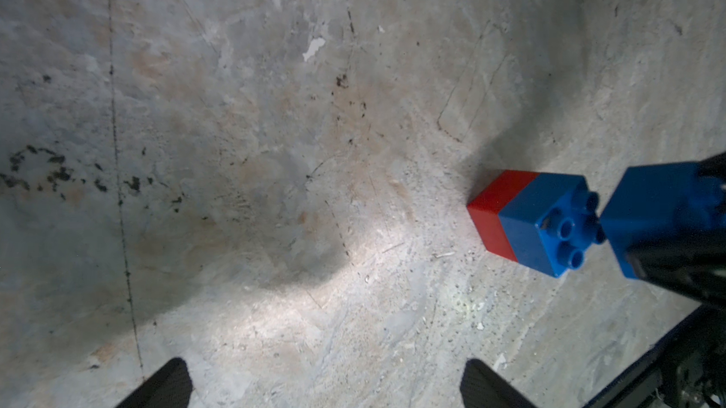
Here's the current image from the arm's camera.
The picture puts the blue brick located at (549,219) at a depth of 12 cm.
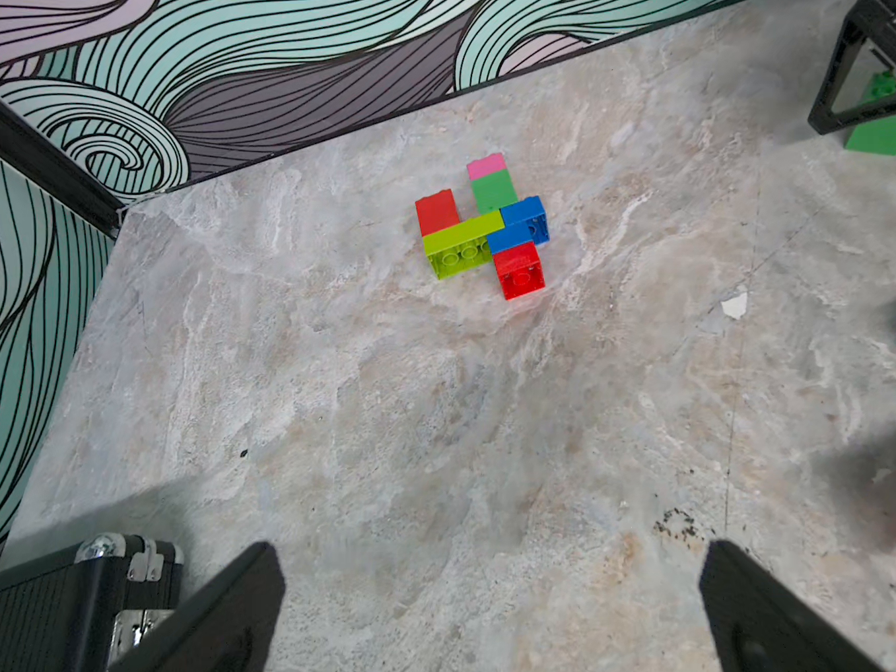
The picture puts the black case located at (30,630) at a depth of 23 cm.
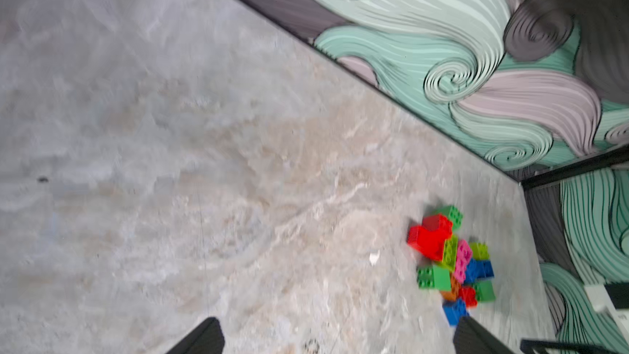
The picture puts the lego located at (433,277) at a depth of 38 cm.
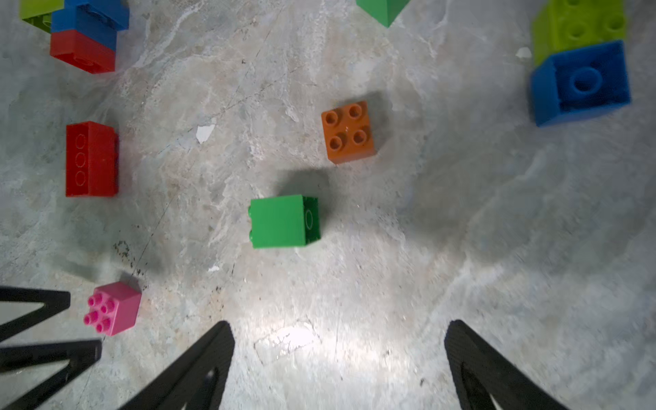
The picture puts the green brick located at (283,217) at a depth of 15 cm.
